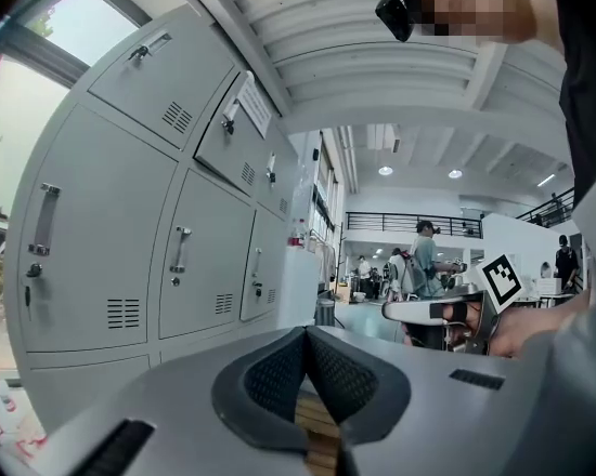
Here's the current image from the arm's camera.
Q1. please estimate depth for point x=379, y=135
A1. Point x=379, y=135 is at a depth of 13.7 ft.

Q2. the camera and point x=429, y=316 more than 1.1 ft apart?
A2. No.

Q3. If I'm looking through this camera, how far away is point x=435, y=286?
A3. In camera coordinates, point x=435, y=286 has a depth of 3.6 ft.

